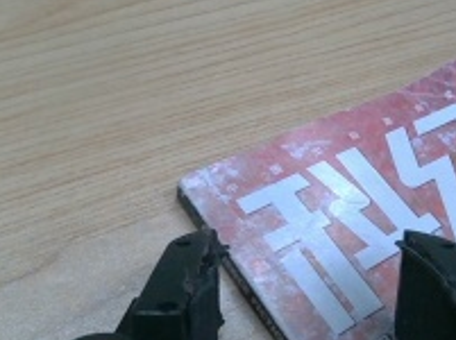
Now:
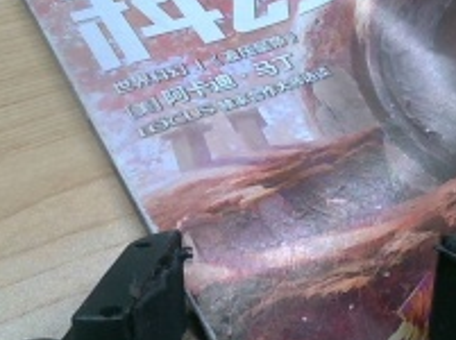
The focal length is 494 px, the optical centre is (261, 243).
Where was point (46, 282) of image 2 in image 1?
out of view
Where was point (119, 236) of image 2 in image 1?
out of view
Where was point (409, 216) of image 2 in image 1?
out of view
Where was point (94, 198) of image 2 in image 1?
hidden
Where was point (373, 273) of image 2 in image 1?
out of view
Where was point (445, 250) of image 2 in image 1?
on the gripper
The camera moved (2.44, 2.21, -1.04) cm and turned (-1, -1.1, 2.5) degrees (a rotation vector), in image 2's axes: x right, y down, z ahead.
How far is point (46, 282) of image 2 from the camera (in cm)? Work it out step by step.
Same point in image 1: out of view, so can't triangulate
Depth by eye ≈ 11.0 cm
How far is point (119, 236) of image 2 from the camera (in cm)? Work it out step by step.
Same point in image 1: out of view, so can't triangulate
Depth by eye ≈ 11.7 cm
